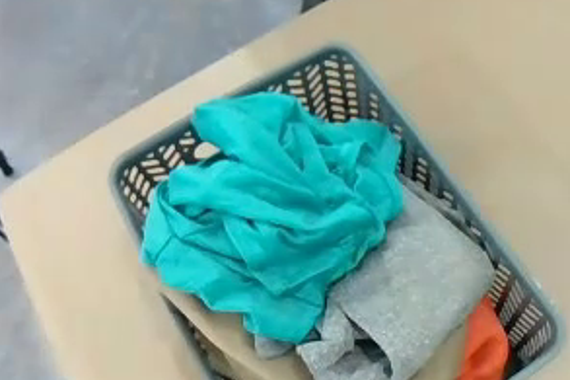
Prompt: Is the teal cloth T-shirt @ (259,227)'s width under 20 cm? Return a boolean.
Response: true

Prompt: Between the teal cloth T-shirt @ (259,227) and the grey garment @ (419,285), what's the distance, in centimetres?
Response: about 11.0 cm

